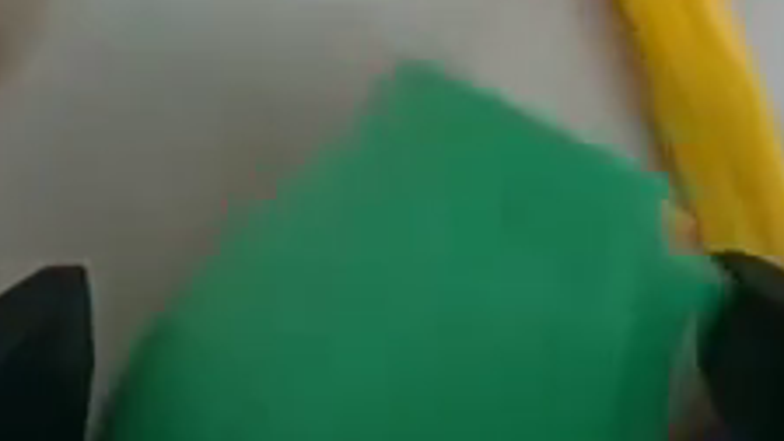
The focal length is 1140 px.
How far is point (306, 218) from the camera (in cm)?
10.1
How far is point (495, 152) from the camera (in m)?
0.101
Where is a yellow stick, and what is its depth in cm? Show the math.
Pixel: (687, 33)
Edges: (632, 68), (744, 29)
Span in pixels = sqrt((744 - 632)^2 + (68 - 29)^2) = 119 px
Actual span ≈ 1.4 cm
Distance from the camera = focal length * actual span / span in pixels = 1140 * 1.4 / 119 = 13.4 cm
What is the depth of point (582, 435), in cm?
9.4
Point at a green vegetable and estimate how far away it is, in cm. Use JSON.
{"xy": [365, 418], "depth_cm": 9.1}
